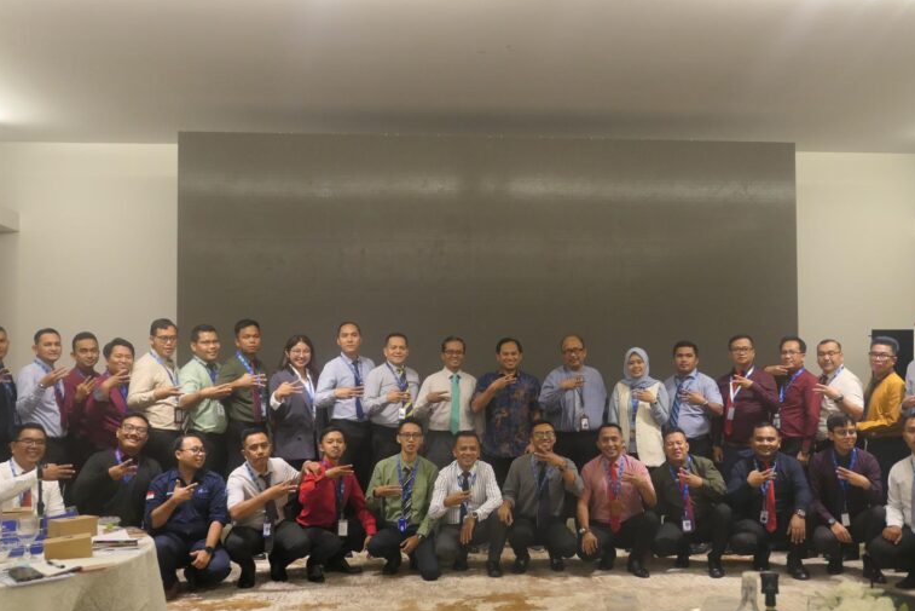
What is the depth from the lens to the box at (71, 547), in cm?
364.5
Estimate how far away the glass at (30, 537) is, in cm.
360.0
